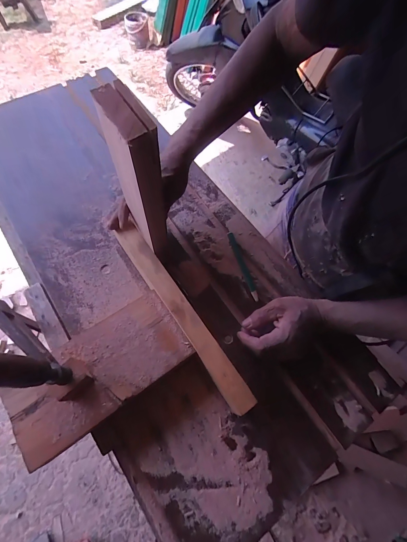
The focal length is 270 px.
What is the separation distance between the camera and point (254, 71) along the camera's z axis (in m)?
0.385

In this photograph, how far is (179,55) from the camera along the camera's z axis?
1.284 meters

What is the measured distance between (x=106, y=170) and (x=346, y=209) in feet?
1.562

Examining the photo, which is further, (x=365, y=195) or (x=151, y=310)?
(x=151, y=310)

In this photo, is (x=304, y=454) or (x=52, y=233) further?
(x=52, y=233)

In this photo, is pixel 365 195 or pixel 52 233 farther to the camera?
pixel 52 233

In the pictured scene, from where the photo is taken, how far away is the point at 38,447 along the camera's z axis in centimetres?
33.4

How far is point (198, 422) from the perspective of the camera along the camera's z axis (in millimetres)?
396

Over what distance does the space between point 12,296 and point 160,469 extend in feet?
4.122

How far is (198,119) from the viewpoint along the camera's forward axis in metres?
0.418

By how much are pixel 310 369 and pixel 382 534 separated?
105.2cm

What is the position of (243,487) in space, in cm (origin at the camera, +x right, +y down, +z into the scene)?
(5.5, 29.8, 36.9)

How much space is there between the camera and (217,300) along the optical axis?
48.2 cm

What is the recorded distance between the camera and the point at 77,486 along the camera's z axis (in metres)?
1.017

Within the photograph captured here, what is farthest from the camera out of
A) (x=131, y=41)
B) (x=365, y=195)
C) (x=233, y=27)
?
(x=131, y=41)

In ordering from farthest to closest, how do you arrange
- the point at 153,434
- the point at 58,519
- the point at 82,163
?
the point at 58,519 > the point at 82,163 > the point at 153,434

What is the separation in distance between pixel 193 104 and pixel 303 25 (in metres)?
1.559

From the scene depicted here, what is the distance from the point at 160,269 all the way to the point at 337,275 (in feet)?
0.919

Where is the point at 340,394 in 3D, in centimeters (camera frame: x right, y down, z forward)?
(21.6, 19.5, 42.5)

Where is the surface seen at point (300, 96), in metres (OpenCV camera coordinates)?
(0.417, -0.748, 1.150)

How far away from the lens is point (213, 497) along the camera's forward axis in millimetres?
363

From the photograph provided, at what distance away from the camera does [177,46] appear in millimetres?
1284

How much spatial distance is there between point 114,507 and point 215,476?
916 millimetres
